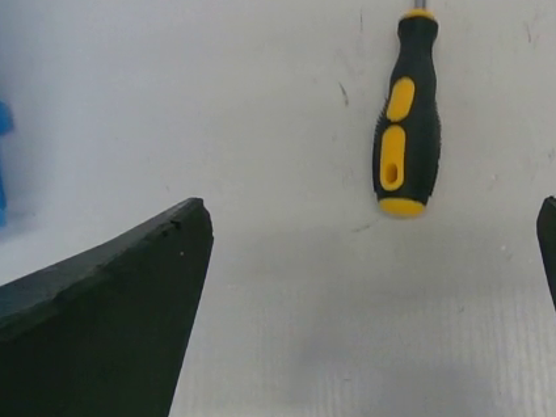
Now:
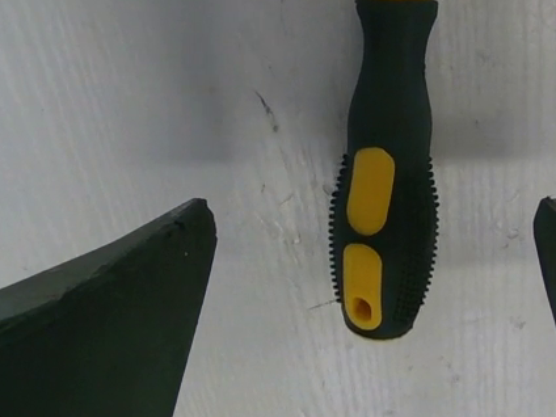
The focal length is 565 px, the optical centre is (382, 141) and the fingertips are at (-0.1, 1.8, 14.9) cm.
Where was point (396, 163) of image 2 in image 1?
[415, 87]
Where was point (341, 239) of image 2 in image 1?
[382, 128]
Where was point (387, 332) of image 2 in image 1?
[408, 192]
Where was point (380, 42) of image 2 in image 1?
[409, 35]
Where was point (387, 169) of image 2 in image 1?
[410, 88]
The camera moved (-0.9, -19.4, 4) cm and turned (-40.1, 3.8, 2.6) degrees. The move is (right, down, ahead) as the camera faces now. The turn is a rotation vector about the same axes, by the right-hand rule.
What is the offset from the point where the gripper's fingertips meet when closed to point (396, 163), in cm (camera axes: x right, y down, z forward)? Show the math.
Match in image 1: (415, 87)
Lens distortion: small
Corrected for the turn = (415, 87) rotated by (40.1, -3.8, -2.6) degrees = (366, -436)
Shift in y = -436 - 163 = -599 px
Pixels from centre = -436 - 141 = -577 px
Depth = (focal length * move down - pixels from centre * move ahead) / shift = (565 * (-19.4) - (-577) * 4) / (-599) = (-10961 - (-2308)) / (-599) = -8653 / (-599) = 14.4 cm
Right of the camera = (x - centre x) * depth / focal length = (396 - 382) * 14.4 / 565 = 0.4 cm
Down from the camera = (y - centre y) * depth / focal length = (163 - 141) * 14.4 / 565 = 0.6 cm
From the fingertips = (right, down, depth) - fingertips = (0.4, 0.6, 14.4) - (-0.1, 1.8, 14.9) = (0.5, -1.2, -0.5) cm
Would the fingertips close on that exact spot? maybe
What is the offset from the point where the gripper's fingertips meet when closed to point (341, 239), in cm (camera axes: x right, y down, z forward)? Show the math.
Match in image 1: (382, 128)
Lens distortion: small
Corrected for the turn = (382, 128) rotated by (40.1, -3.8, -2.6) degrees = (324, -357)
Shift in y = -357 - 239 = -596 px
Pixels from centre = -357 - 141 = -498 px
Depth = (focal length * move down - pixels from centre * move ahead) / shift = (565 * (-19.4) - (-498) * 4) / (-596) = (-10961 - (-1992)) / (-596) = -8969 / (-596) = 15.0 cm
Right of the camera = (x - centre x) * depth / focal length = (341 - 382) * 15.0 / 565 = -1.1 cm
Down from the camera = (y - centre y) * depth / focal length = (239 - 141) * 15.0 / 565 = 2.6 cm
From the fingertips = (right, down, depth) - fingertips = (-1.1, 2.6, 15.0) - (-0.1, 1.8, 14.9) = (-1.0, 0.8, 0.1) cm
Would the fingertips close on that exact spot? yes
